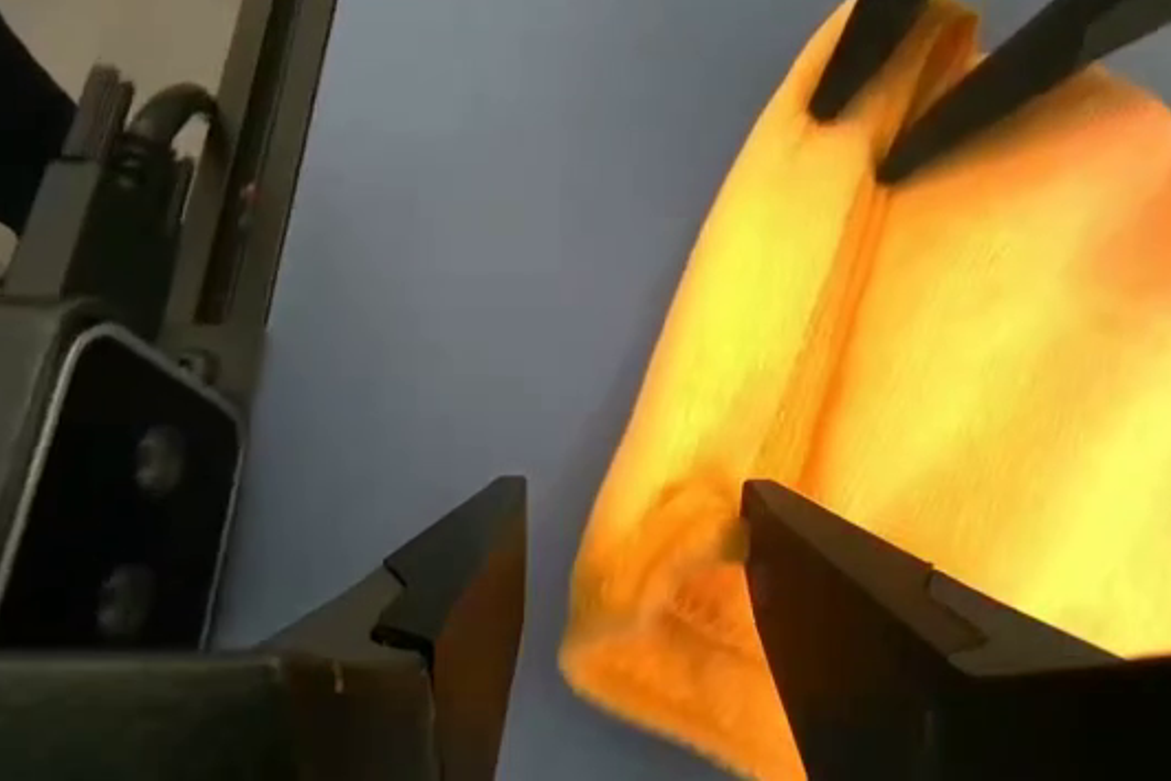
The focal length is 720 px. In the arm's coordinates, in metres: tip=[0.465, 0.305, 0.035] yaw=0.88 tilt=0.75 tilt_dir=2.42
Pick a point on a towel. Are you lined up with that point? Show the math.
Towel: pixel (958, 353)
Where the gripper would land, going straight down: (621, 531)
Gap right in the picture ≈ 0.071 m
Gap up in the picture ≈ 0.038 m
Picture right, in the arm's axes = (cos(yaw), sin(yaw)) = (cos(0.88), sin(0.88)) = (0.637, 0.771)
Picture up, in the arm's axes = (-sin(yaw), cos(yaw)) = (-0.771, 0.637)
Move = gap right * picture right + gap up * picture up = 0.071 * (0.637, 0.771) + 0.038 * (-0.771, 0.637) = (0.016, 0.079) m
Target = tip + move = (0.465, 0.305) + (0.016, 0.079) = (0.481, 0.384) m
Length of the move = sqrt(0.016^2 + 0.079^2) = 0.081 m
Lined up (within 0.02 m)? 0.081 >= 0.02, so no
